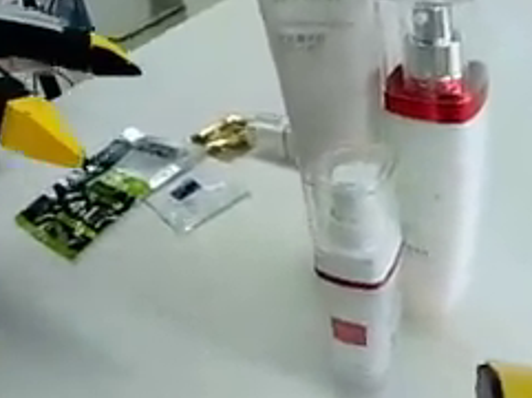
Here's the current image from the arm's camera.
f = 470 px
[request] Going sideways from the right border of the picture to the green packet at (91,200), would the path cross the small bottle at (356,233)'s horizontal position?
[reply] yes
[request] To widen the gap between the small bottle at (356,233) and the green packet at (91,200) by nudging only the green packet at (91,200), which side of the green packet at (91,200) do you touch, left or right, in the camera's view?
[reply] right
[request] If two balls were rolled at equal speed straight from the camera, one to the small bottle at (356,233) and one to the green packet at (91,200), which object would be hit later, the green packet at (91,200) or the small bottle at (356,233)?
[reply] the green packet
